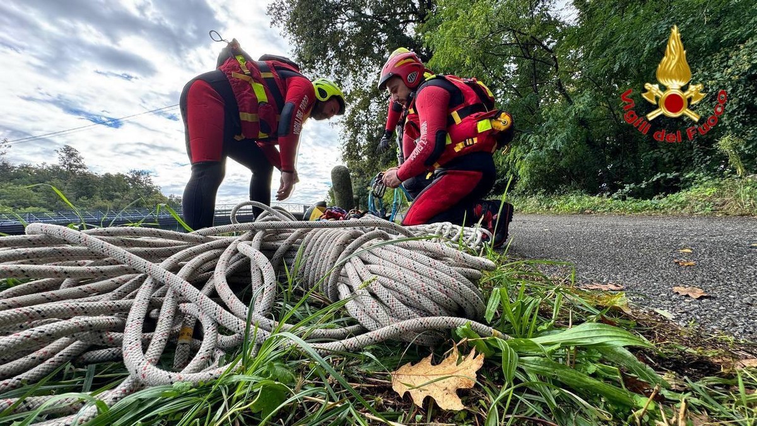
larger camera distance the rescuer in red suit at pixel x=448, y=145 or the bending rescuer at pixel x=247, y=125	The bending rescuer
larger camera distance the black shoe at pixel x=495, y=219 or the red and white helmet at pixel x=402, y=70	The red and white helmet
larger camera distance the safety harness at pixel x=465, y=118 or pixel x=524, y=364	The safety harness at pixel x=465, y=118
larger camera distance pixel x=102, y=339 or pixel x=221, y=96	Pixel x=221, y=96
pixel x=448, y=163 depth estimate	6.3 feet
